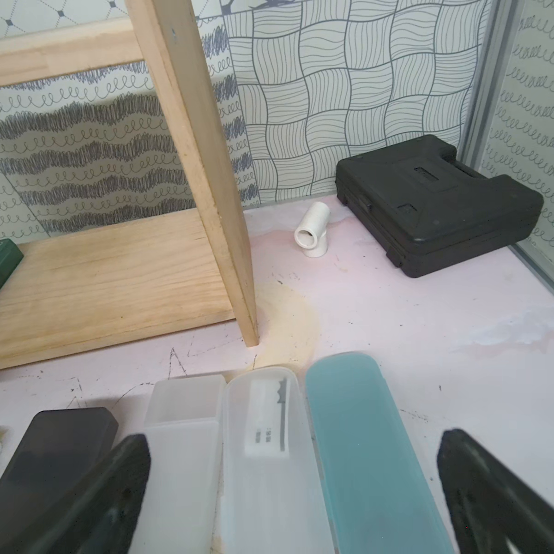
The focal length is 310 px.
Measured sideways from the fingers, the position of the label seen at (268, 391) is 2.3 centimeters to the left.
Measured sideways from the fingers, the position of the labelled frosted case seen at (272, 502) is 1.5 centimeters to the left.
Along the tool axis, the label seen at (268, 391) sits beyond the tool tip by 15.8 centimeters.
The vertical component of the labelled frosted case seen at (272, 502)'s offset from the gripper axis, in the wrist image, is 16.5 centimeters down.
